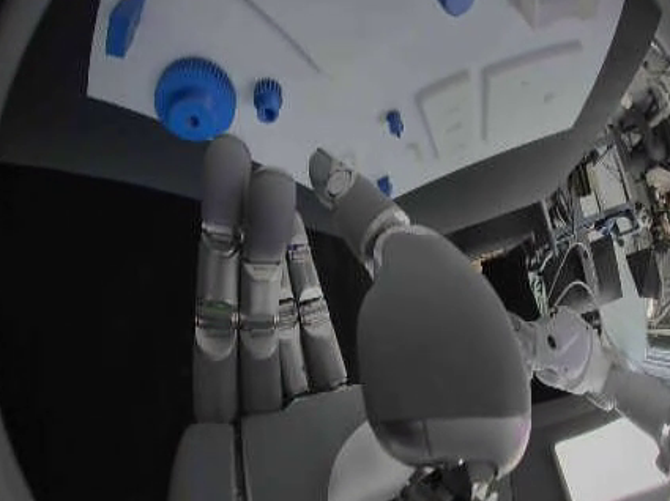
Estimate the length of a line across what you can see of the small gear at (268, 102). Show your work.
Physical size ≈ 2.6 cm
Endpoints: (268, 79), (268, 123)
Size in the image = 123 - 79 = 44 px
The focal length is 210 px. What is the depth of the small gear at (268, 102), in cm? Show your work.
Distance = focal length * physical size / size in the image = 210 * 2.6 / 44 = 12.4 cm
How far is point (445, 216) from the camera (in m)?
0.497
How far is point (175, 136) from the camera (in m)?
0.138
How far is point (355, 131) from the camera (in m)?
0.191
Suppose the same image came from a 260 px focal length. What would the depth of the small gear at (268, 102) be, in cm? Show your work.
Distance = focal length * physical size / size in the image = 260 * 2.6 / 44 = 15.4 cm
